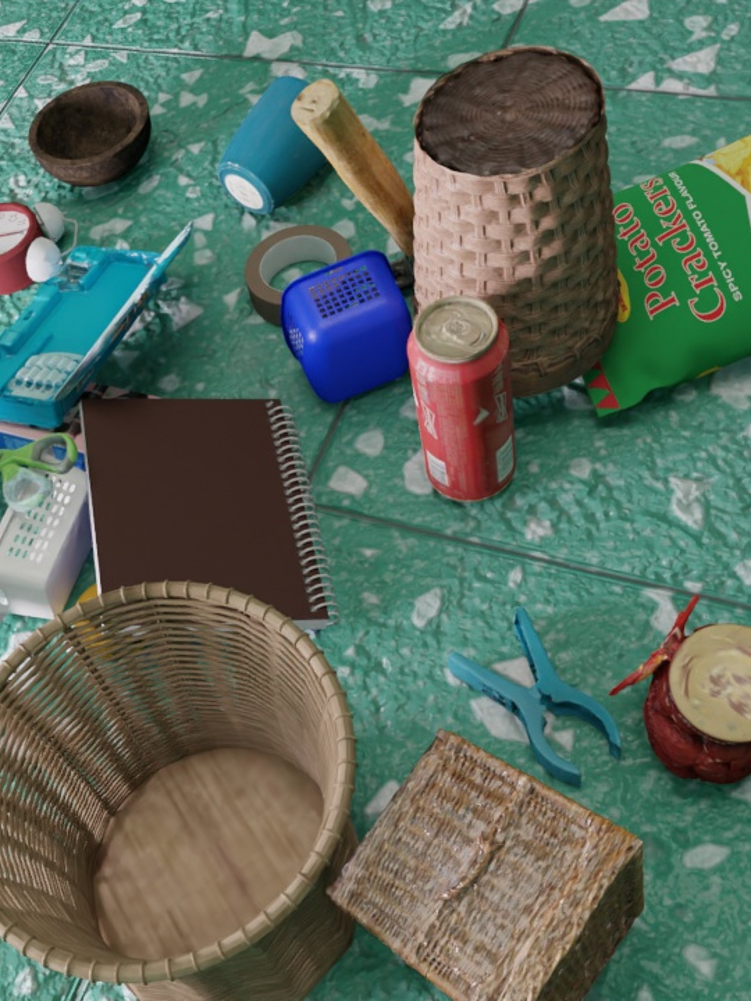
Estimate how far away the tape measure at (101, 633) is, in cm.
95.3
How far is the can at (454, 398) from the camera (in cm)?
89.8
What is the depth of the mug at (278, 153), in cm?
117.5
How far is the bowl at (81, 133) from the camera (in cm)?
124.7
